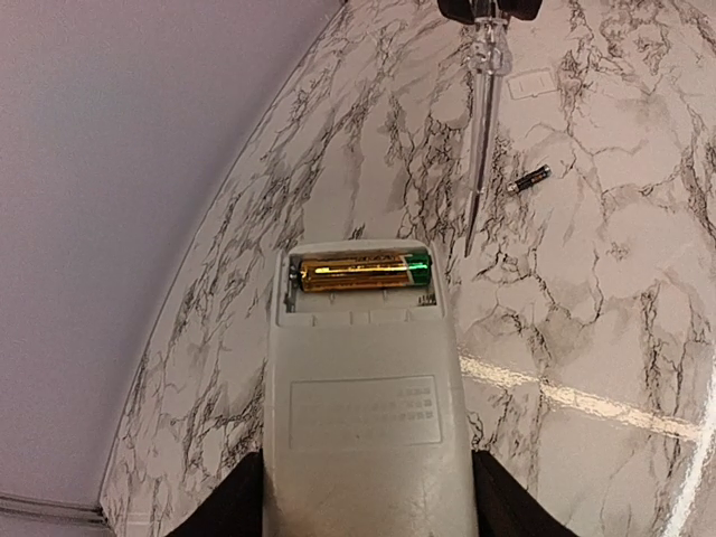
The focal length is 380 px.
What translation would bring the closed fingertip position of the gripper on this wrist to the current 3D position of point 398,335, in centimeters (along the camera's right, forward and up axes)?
(0.8, 0.8, 3.7)

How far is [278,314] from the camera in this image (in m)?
0.11

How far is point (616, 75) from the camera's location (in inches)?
11.11

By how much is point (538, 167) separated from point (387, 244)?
0.779 feet

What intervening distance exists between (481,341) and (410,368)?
18.8 cm

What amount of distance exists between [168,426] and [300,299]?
1.399ft

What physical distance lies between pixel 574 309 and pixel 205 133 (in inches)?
23.44

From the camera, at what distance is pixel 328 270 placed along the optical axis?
120 millimetres

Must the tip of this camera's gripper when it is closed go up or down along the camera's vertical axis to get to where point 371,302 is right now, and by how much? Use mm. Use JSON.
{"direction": "up", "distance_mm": 45}

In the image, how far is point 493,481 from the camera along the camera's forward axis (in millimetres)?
74

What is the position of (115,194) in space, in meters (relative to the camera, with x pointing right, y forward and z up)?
(-0.377, 0.478, 0.125)

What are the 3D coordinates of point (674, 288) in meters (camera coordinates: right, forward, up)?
(0.214, 0.201, -0.008)

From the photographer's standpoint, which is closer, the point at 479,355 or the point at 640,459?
the point at 640,459

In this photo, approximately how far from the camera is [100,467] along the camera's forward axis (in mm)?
497

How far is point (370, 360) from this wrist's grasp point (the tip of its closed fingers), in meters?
0.03

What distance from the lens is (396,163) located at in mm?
386

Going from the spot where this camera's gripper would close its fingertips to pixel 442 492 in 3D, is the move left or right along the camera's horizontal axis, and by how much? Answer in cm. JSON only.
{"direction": "right", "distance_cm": 1.7}

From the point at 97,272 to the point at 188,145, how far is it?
0.25 m

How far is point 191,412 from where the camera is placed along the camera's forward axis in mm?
405

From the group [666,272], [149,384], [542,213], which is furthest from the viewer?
[149,384]

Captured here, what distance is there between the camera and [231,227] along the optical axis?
510mm

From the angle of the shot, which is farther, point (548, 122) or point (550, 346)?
point (548, 122)

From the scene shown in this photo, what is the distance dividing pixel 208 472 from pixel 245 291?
8.48 inches

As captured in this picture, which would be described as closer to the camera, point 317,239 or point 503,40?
point 503,40

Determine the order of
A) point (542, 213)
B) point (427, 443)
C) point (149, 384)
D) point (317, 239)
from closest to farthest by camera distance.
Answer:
point (427, 443) < point (542, 213) < point (317, 239) < point (149, 384)

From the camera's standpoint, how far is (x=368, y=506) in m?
0.08

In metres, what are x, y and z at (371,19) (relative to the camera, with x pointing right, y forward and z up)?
(0.013, 0.576, 0.465)
